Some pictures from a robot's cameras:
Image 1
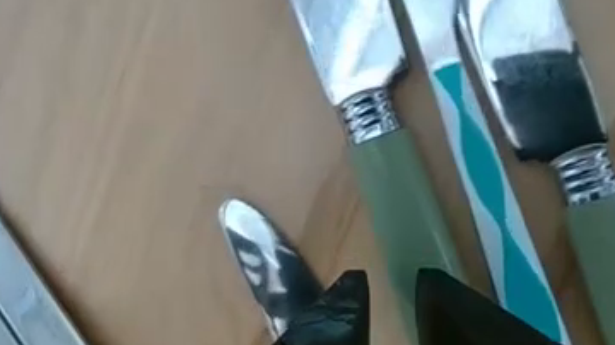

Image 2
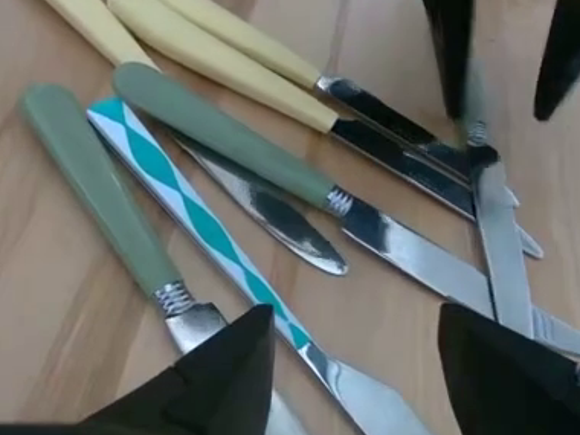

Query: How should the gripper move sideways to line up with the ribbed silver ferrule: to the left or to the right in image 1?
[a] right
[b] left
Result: a
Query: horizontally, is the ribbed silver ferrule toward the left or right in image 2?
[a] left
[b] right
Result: a
